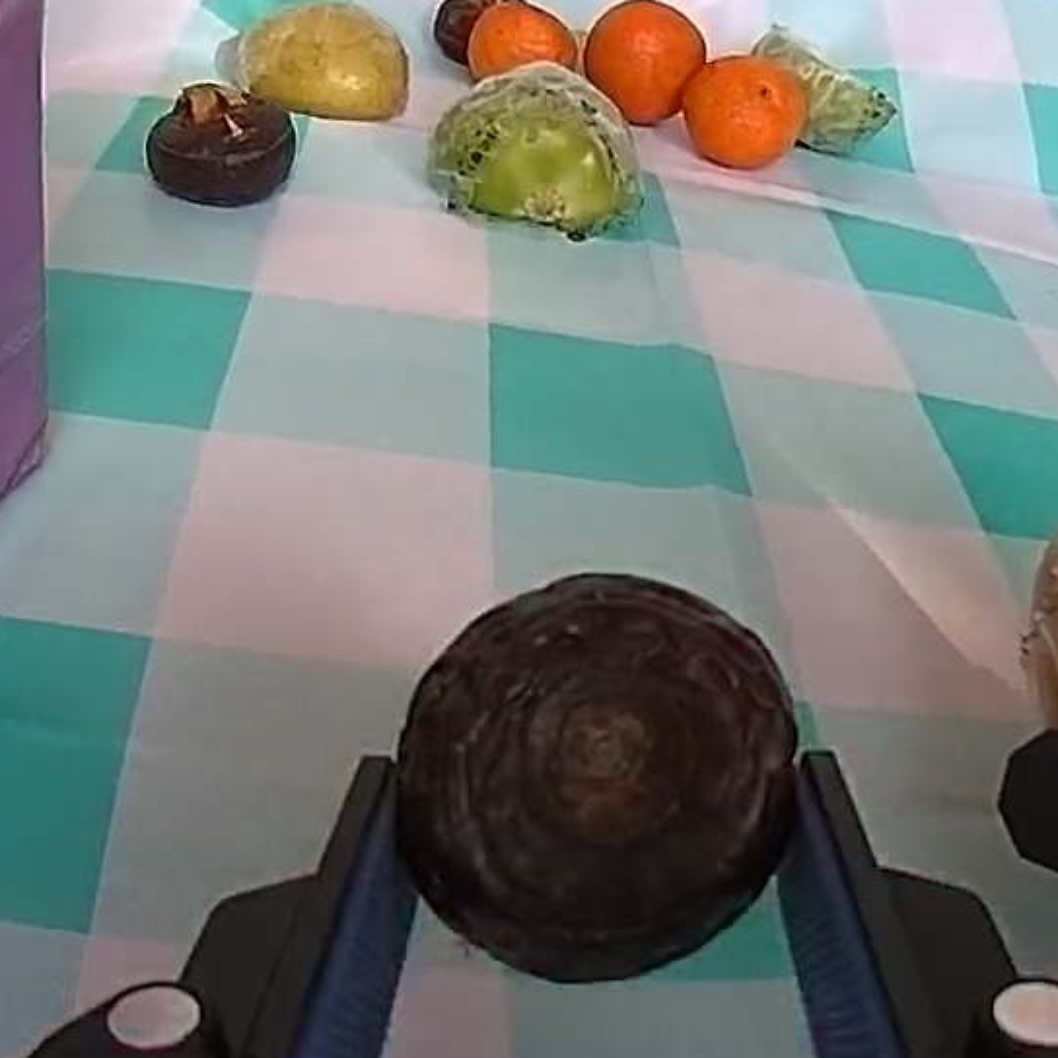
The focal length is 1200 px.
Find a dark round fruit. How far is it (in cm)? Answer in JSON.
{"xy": [592, 776], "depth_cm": 10.7}
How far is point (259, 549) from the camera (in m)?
0.208
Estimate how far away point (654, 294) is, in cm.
31.5
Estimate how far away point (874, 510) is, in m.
0.263
